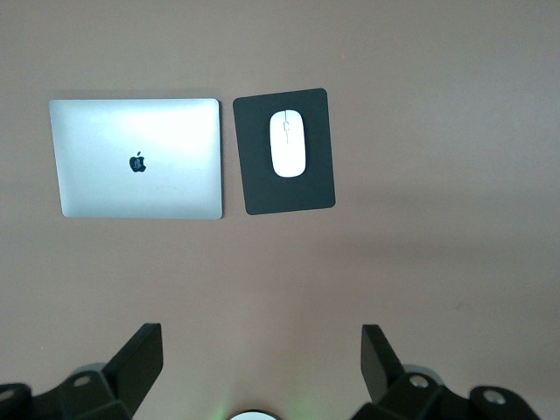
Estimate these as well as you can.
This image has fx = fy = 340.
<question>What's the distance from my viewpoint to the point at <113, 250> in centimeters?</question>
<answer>64.9 centimeters</answer>
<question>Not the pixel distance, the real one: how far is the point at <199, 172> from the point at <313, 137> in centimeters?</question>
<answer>21.3 centimeters</answer>
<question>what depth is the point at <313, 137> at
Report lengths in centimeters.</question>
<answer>59.5 centimeters</answer>
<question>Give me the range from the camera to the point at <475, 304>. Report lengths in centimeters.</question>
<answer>64.3 centimeters</answer>
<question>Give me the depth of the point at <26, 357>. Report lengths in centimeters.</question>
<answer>69.9 centimeters</answer>
